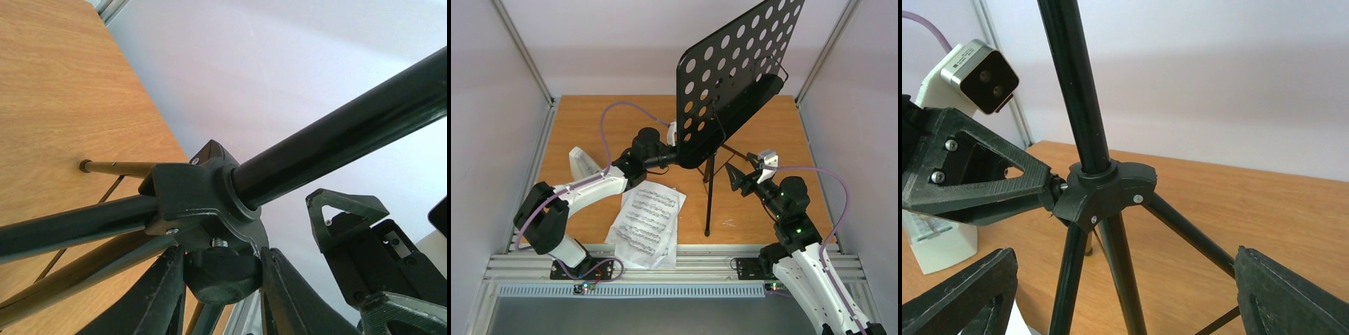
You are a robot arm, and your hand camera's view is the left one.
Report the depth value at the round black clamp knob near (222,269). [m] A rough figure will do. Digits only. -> 0.08
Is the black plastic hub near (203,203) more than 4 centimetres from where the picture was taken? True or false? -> True
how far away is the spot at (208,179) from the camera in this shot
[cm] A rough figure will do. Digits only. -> 10
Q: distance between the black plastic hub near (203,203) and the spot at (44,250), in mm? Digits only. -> 55
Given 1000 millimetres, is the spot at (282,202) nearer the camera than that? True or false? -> True
